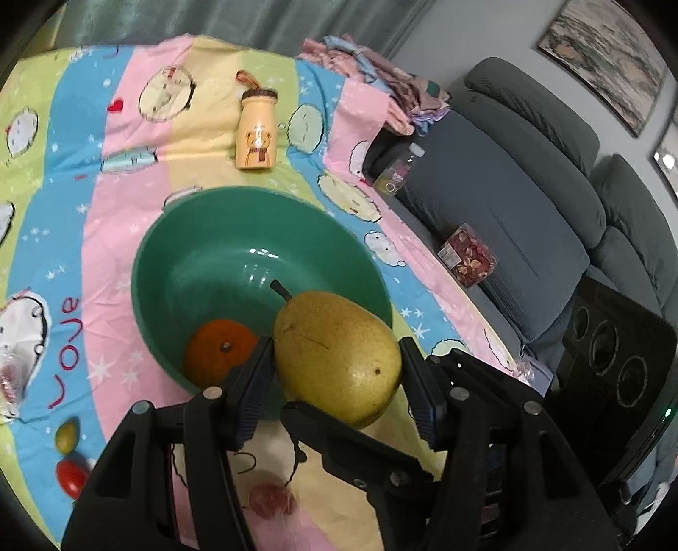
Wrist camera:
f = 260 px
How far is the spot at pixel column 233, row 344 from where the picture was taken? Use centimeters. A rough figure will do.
16 centimeters or so.

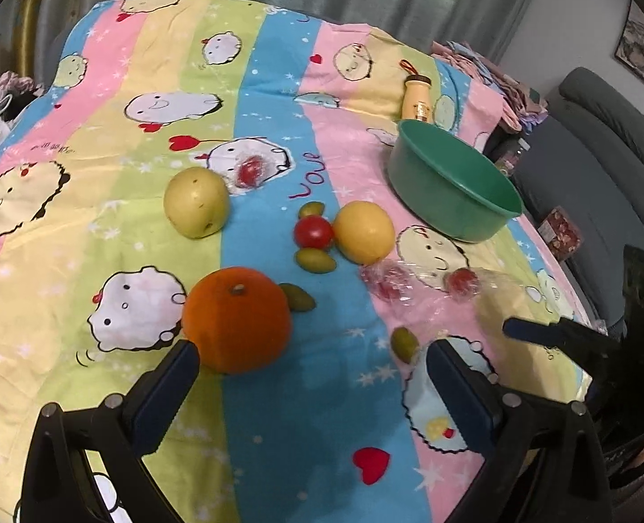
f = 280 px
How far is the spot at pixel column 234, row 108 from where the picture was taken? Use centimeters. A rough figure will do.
38 centimeters or so.

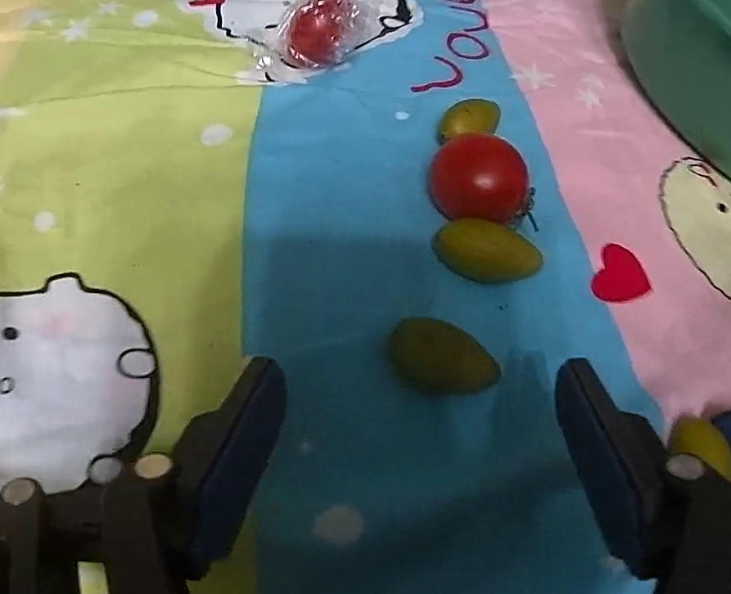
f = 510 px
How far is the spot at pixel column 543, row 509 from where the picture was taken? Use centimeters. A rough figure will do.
12 centimeters or so.

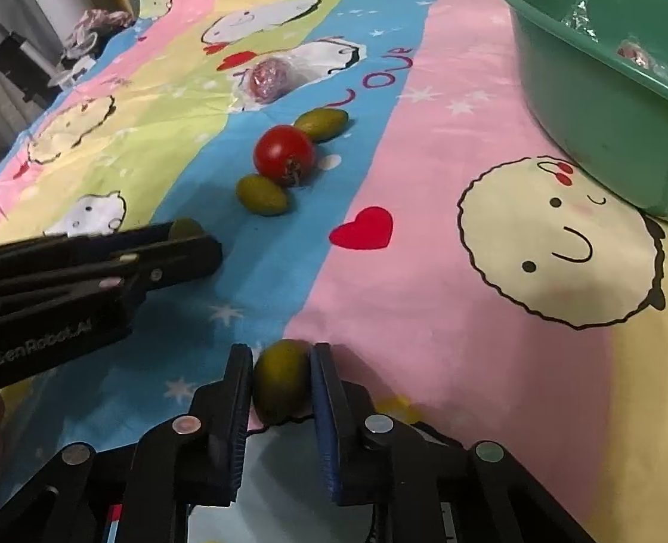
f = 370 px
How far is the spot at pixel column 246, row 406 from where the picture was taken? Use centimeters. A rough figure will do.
9 centimeters or so.

